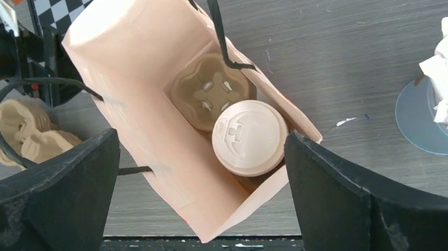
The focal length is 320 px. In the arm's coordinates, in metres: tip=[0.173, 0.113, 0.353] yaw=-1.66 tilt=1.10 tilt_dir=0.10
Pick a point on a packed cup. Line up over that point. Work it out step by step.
Packed cup: pixel (248, 137)
Where the gripper would land: (273, 152)
Error right in the image ~ -0.028 m
Error up in the image ~ 0.017 m
Image right, in the arm's axes = (cos(yaw), sin(yaw)) = (cos(-1.66), sin(-1.66)) = (-0.089, -0.996)
Image up, in the arm's axes = (-sin(yaw), cos(yaw)) = (0.996, -0.089)
Move = error right * image right + error up * image up = -0.028 * (-0.089, -0.996) + 0.017 * (0.996, -0.089) = (0.019, 0.026) m
Goal = tip + move = (0.173, 0.113) + (0.019, 0.026) = (0.192, 0.139) m
Length of the move = sqrt(0.019**2 + 0.026**2) = 0.032 m
Lined up before the move (within 0.02 m)? 0.032 >= 0.02, so no
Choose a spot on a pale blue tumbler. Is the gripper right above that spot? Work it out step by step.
Pale blue tumbler: pixel (420, 120)
Where the gripper would land: (273, 152)
Error right in the image ~ 0.169 m
Error up in the image ~ 0.040 m
Image right, in the arm's axes = (cos(yaw), sin(yaw)) = (cos(-1.66), sin(-1.66)) = (-0.089, -0.996)
Image up, in the arm's axes = (-sin(yaw), cos(yaw)) = (0.996, -0.089)
Move = error right * image right + error up * image up = 0.169 * (-0.089, -0.996) + 0.040 * (0.996, -0.089) = (0.025, -0.172) m
Goal = tip + move = (0.173, 0.113) + (0.025, -0.172) = (0.198, -0.059) m
Length of the move = sqrt(0.025**2 + (-0.172)**2) = 0.174 m
Lined up (within 0.02 m)? 0.174 >= 0.02, so no
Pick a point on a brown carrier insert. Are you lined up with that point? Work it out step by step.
Brown carrier insert: pixel (203, 92)
Where the gripper would land: (273, 152)
Error right in the image ~ -0.125 m
Error up in the image ~ 0.100 m
Image right, in the arm's axes = (cos(yaw), sin(yaw)) = (cos(-1.66), sin(-1.66)) = (-0.089, -0.996)
Image up, in the arm's axes = (-sin(yaw), cos(yaw)) = (0.996, -0.089)
Move = error right * image right + error up * image up = -0.125 * (-0.089, -0.996) + 0.100 * (0.996, -0.089) = (0.111, 0.116) m
Goal = tip + move = (0.173, 0.113) + (0.111, 0.116) = (0.284, 0.229) m
Length of the move = sqrt(0.111**2 + 0.116**2) = 0.161 m
Lined up (within 0.02 m)? 0.161 >= 0.02, so no
